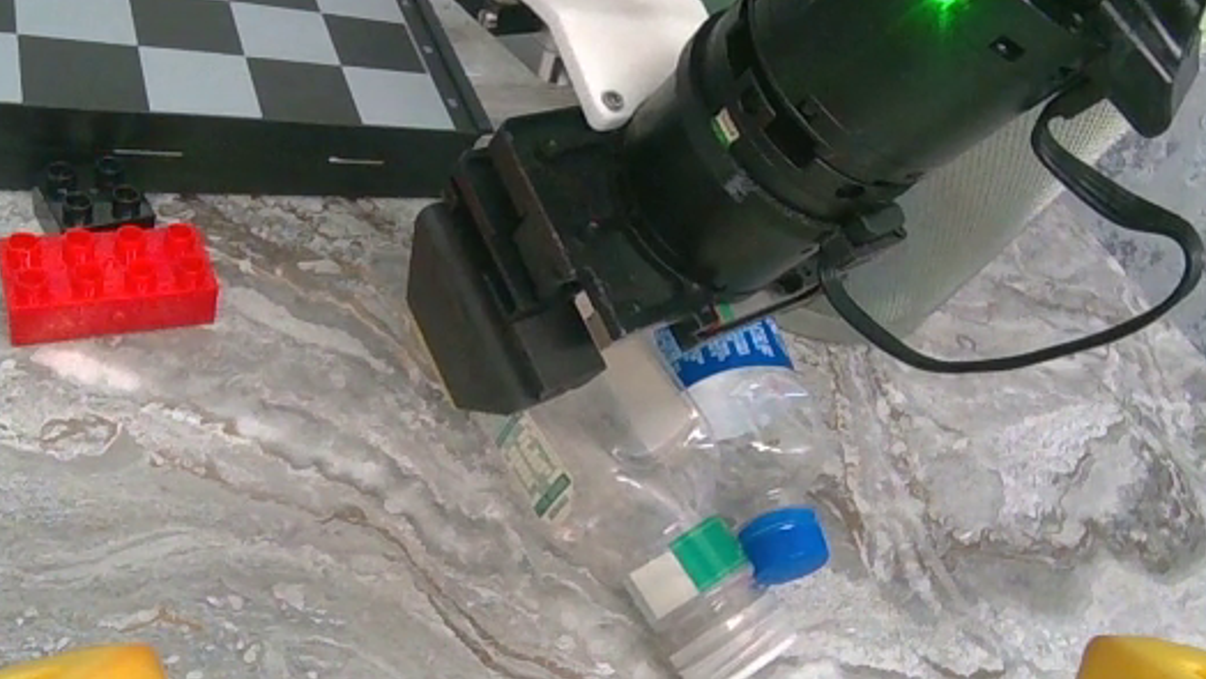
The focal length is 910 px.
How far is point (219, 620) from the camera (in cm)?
26.1
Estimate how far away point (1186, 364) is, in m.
0.600
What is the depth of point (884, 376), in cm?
46.2
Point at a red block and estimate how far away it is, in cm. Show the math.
Location: (127, 281)
Endpoints: (102, 233), (114, 333)
Span in the image = √((114 − 102)² + (333 − 233)²) = 101 px
Real span ≈ 3.5 cm
Distance from the camera = focal length × real span / span in the image = 910 × 3.5 / 101 = 31.5 cm
